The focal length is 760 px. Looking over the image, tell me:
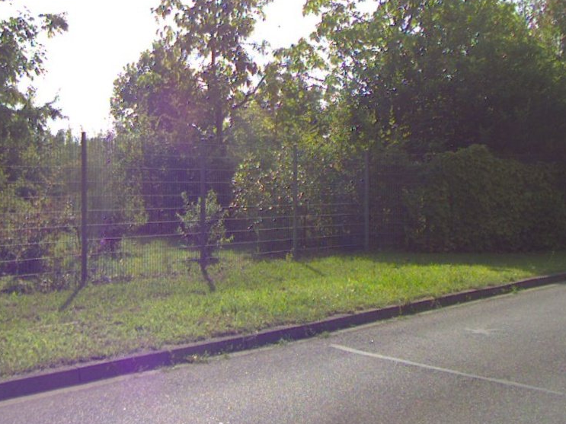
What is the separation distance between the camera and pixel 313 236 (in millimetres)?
19262

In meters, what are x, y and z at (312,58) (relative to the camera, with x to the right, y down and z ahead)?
(0.90, -4.83, 25.47)

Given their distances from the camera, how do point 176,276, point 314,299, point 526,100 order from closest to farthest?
point 314,299 → point 176,276 → point 526,100

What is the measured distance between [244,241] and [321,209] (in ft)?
6.56

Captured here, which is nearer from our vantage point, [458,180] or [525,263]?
[525,263]

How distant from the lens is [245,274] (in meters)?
11.6

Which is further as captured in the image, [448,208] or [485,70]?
[485,70]

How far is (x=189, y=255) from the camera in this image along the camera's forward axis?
14.6 metres

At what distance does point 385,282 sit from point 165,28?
20471mm

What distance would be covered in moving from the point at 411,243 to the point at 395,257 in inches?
89.2

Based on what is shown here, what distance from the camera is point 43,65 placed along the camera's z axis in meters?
10.3

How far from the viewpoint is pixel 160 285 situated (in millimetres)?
10104

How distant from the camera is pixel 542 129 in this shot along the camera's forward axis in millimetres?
18765

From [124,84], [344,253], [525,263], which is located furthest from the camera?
[124,84]

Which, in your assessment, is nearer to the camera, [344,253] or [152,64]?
[344,253]

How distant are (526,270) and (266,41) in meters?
19.2

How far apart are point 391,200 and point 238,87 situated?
13695 mm

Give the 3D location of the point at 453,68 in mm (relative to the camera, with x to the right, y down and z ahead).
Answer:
(4417, -3726, 21843)

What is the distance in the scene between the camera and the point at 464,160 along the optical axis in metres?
17.2

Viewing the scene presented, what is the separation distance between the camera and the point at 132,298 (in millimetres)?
8981

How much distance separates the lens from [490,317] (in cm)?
913

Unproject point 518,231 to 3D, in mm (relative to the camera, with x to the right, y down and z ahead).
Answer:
(4803, 362, 17710)

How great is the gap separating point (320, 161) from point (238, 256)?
4533 mm
